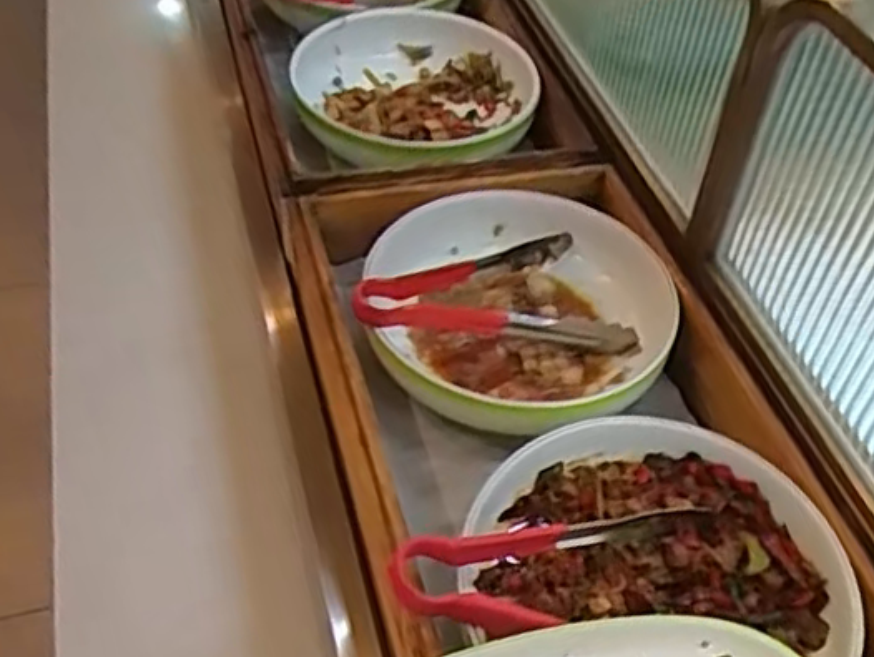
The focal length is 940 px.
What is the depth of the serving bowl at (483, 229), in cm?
75.6
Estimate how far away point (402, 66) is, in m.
0.91
